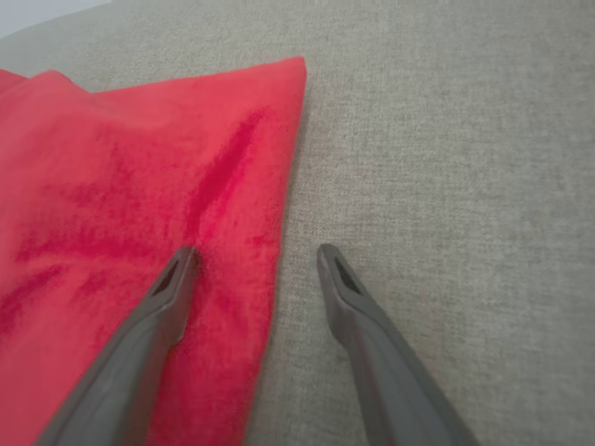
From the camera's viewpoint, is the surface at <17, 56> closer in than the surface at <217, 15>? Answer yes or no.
no
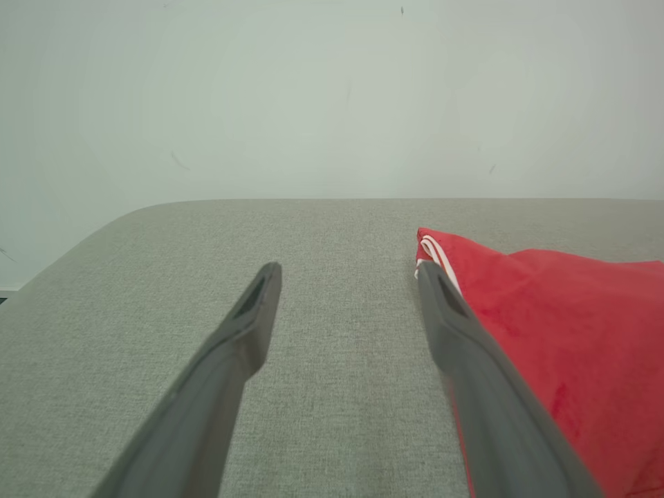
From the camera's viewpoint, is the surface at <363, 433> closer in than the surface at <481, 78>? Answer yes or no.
yes
